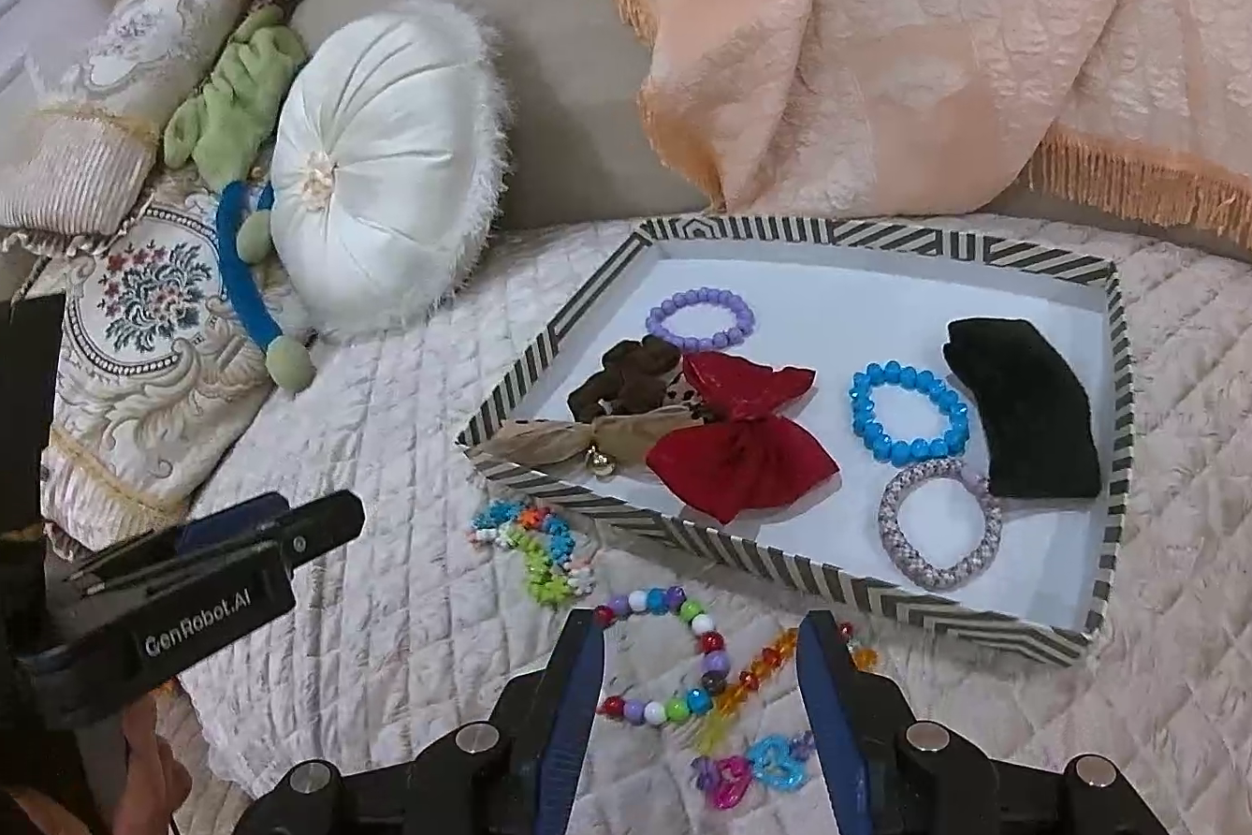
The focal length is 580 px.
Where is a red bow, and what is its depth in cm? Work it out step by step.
Location: (745, 461)
Endpoints: (680, 429), (832, 459)
Span in pixels = sqrt((832 - 680)^2 + (459 - 429)^2) = 155 px
Physical span ≈ 7.0 cm
Depth = focal length * physical span / span in pixels = 580 * 7.0 / 155 = 26.2 cm
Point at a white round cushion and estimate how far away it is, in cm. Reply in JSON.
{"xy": [386, 168], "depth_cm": 42.2}
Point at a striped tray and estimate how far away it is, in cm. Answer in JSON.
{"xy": [1041, 604], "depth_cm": 19.6}
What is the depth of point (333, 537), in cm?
17.1
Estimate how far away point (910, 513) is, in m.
0.239
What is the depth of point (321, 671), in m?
0.290
